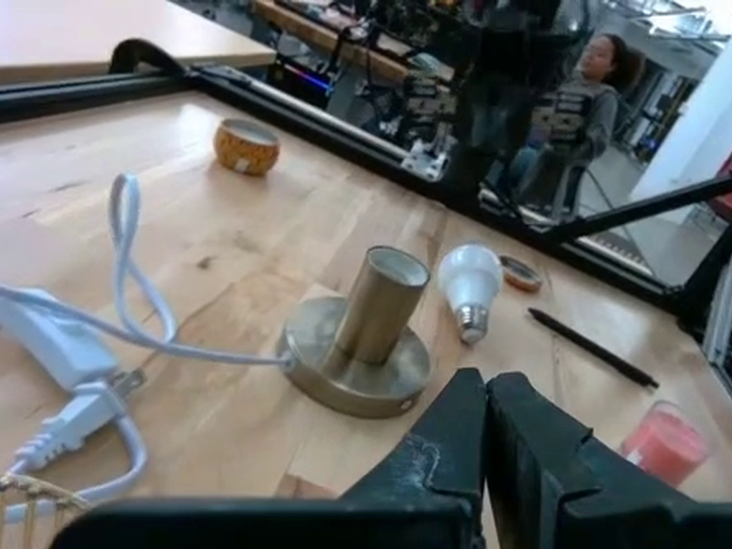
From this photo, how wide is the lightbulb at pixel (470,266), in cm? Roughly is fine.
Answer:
5 centimetres
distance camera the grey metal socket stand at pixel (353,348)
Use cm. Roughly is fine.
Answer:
32 centimetres
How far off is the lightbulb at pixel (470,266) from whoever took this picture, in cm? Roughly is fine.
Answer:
45 centimetres
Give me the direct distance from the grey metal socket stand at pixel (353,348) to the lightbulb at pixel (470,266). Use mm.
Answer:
159 millimetres
